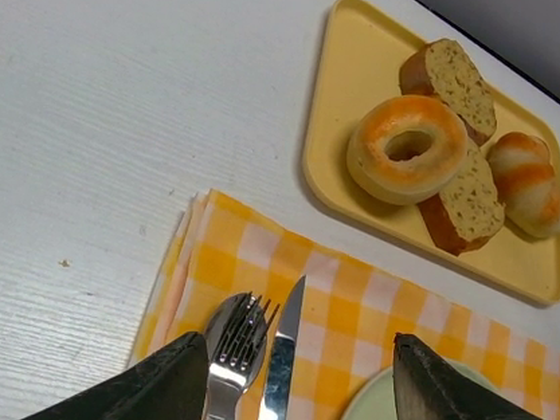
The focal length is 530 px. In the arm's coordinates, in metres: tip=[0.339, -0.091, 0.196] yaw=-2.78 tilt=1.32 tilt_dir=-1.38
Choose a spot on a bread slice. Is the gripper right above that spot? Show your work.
Bread slice: at (442, 71)
Where the gripper would land: (131, 419)
Error right in the picture ≈ 0.224 m
Error up in the picture ≈ 0.325 m
Picture right, in the arm's axes = (cos(yaw), sin(yaw)) = (cos(-2.78), sin(-2.78)) = (-0.935, -0.354)
Picture up, in the arm's axes = (-sin(yaw), cos(yaw)) = (0.354, -0.935)
Move = error right · picture right + error up · picture up = 0.224 · (-0.935, -0.354) + 0.325 · (0.354, -0.935) = (-0.094, -0.383) m
New position = tip + move = (0.339, -0.091) + (-0.094, -0.383) = (0.245, -0.474) m
Length of the move = √((-0.094)² + (-0.383)²) = 0.394 m
Lined up (within 0.02 m)? 0.394 ≥ 0.02, so no
